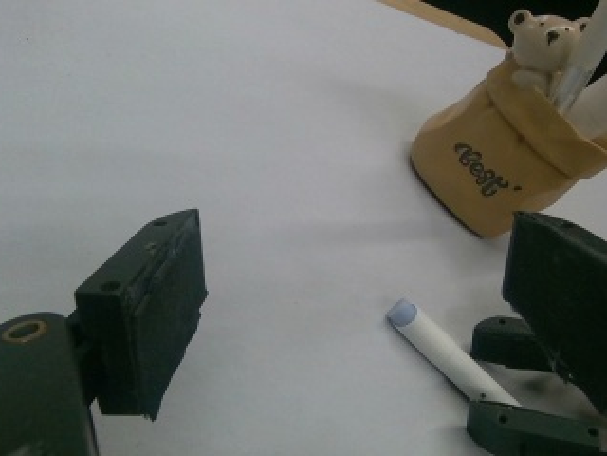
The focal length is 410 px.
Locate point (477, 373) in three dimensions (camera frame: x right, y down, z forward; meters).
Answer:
(0.070, 0.058, 0.163)

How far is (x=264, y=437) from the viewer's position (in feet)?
0.40

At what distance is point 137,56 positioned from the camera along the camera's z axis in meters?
0.19

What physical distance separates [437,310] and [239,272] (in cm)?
9.5

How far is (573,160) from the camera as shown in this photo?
7.51 inches

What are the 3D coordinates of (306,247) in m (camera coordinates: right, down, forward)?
(0.001, 0.008, 0.173)

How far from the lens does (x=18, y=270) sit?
117 mm

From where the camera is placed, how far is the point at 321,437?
130 mm

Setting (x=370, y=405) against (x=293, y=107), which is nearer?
(x=370, y=405)

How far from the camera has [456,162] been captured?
0.724 feet

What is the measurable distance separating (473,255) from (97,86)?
0.663 feet

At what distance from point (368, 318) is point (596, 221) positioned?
0.934ft

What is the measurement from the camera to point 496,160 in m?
0.21

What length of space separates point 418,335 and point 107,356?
127 millimetres

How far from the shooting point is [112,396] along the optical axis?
67 mm

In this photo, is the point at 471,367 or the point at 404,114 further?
the point at 404,114

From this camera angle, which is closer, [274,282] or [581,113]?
[274,282]

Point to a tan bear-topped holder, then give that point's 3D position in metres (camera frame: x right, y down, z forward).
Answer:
(507,156), at (0.102, -0.036, 0.203)
